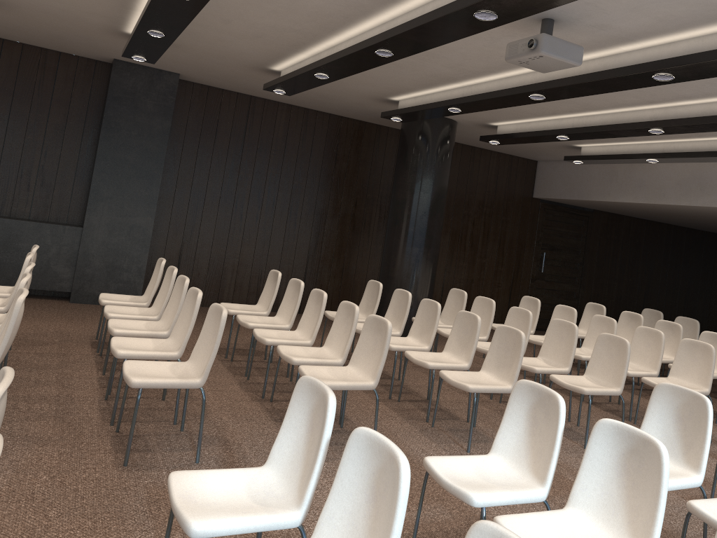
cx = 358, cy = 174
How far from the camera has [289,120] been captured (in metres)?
9.40

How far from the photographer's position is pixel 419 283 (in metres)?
8.35

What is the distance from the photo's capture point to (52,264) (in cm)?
766

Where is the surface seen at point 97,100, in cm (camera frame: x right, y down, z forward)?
(-349, -98, 820)

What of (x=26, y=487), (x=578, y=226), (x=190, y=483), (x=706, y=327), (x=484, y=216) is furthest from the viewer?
(x=706, y=327)

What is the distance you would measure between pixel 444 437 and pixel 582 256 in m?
8.18

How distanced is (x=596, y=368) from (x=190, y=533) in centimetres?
448

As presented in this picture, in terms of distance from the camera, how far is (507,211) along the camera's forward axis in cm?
1122

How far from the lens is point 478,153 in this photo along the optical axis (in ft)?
35.9

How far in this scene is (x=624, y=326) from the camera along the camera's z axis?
8.30 meters

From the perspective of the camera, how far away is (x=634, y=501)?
2503mm

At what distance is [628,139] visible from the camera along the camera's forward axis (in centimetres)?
810

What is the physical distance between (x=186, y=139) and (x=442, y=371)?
531 centimetres

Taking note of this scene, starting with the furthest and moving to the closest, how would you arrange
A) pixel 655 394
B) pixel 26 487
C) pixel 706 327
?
pixel 706 327, pixel 655 394, pixel 26 487

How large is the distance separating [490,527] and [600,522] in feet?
4.51

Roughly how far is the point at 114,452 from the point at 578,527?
8.58ft

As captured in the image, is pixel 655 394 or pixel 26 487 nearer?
pixel 26 487

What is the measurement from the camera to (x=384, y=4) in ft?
14.6

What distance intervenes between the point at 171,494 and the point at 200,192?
672 centimetres

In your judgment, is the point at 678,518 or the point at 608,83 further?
the point at 608,83

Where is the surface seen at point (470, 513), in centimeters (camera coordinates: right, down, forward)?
(65, 197, 356)

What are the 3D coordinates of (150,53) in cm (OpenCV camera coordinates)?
(-211, -122, 622)

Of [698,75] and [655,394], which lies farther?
[698,75]
